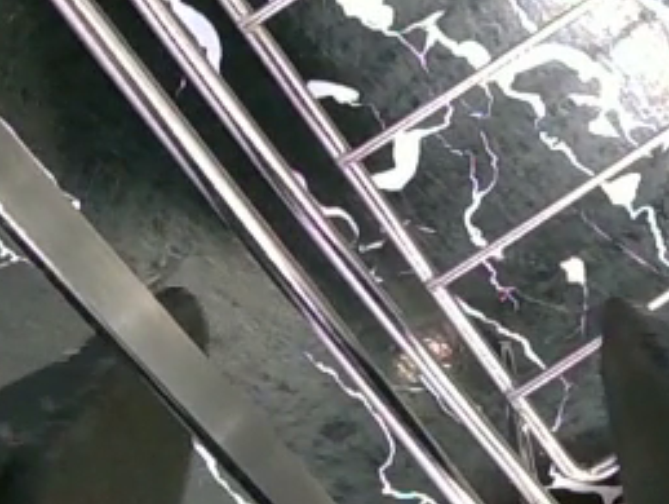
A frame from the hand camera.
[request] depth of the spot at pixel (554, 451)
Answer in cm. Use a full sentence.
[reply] The estimated depth of the spot at pixel (554, 451) from the camera is 23.2 centimeters.
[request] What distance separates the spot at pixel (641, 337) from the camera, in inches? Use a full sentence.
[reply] Relative to the camera, the spot at pixel (641, 337) sits at a depth of 5.0 inches.
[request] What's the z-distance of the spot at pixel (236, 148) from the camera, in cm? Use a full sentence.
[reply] The spot at pixel (236, 148) has a depth from the camera of 20.1 centimeters.
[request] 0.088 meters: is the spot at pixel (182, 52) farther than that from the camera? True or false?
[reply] true
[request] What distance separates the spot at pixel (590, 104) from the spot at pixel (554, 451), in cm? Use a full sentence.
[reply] As the crow flies, the spot at pixel (590, 104) to the spot at pixel (554, 451) is 8.1 centimeters.
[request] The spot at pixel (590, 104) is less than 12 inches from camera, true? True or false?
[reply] true
